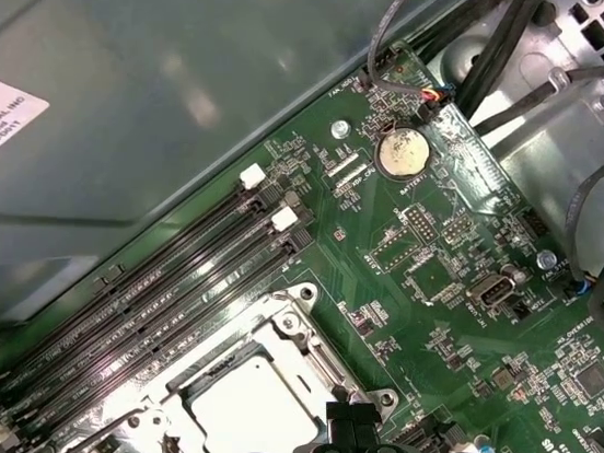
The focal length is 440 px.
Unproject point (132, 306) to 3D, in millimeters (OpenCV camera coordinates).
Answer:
(-72, 34, 186)

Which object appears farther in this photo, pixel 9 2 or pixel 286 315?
pixel 286 315

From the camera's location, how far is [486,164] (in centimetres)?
17.7

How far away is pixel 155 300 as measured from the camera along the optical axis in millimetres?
186

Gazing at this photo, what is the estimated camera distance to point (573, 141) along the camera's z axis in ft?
0.615

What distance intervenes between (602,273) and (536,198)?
0.176 feet

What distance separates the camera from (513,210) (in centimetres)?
17.6

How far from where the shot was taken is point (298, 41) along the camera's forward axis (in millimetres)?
131

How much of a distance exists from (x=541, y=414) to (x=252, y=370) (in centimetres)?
12.2

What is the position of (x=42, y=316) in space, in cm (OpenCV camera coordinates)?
(-11.3, 3.9, 19.0)

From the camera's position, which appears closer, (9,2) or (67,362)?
(9,2)

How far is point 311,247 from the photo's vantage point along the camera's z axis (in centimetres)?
18.2

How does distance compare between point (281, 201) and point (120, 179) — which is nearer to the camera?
point (120, 179)

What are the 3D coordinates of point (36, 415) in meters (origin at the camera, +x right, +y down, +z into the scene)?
(-0.115, 0.082, 0.188)

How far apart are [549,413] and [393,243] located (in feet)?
0.316

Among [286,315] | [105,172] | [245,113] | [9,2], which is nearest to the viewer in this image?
[9,2]

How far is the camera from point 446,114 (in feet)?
0.584

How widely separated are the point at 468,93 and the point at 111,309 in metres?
0.181

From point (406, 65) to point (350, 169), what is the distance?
4.9cm

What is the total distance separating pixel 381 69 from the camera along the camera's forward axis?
176 mm

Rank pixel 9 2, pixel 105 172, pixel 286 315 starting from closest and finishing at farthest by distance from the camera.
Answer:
pixel 9 2 → pixel 105 172 → pixel 286 315

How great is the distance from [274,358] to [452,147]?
0.374ft

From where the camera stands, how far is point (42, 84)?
7.9cm
